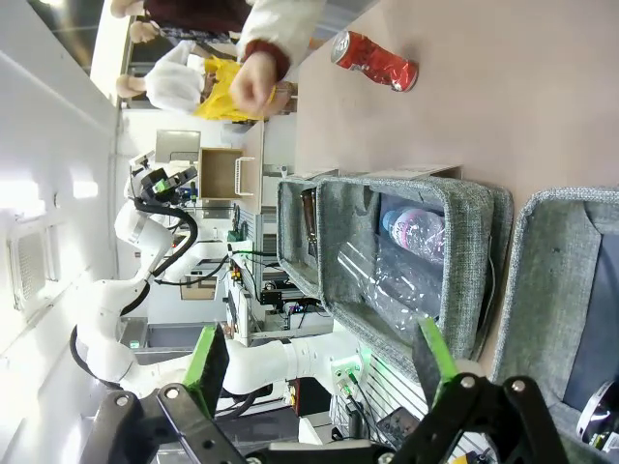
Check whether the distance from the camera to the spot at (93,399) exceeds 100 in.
Yes.
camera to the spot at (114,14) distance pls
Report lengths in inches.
About 57.9 in.
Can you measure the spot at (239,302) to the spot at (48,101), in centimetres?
About 257.7 cm.
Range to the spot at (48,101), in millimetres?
About 2391 mm.
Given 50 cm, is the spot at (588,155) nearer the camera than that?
Yes.
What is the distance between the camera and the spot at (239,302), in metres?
About 2.772 m.
